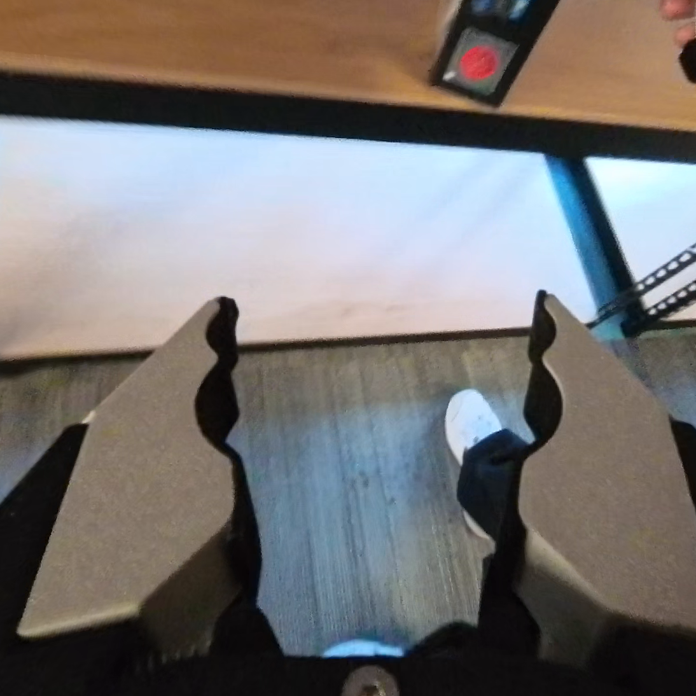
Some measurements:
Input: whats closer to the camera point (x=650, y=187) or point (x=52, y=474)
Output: Should be point (x=52, y=474).
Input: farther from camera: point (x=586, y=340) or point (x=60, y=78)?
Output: Point (x=60, y=78) sits farther back.
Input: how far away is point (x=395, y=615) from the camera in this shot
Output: The depth is 0.909 metres.
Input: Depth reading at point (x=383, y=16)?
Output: It's about 0.486 metres away.
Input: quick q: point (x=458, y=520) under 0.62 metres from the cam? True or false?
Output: False
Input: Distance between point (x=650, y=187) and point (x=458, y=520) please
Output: 1.057 metres or so.
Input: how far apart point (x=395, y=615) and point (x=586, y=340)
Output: Around 0.934 metres, point to point.
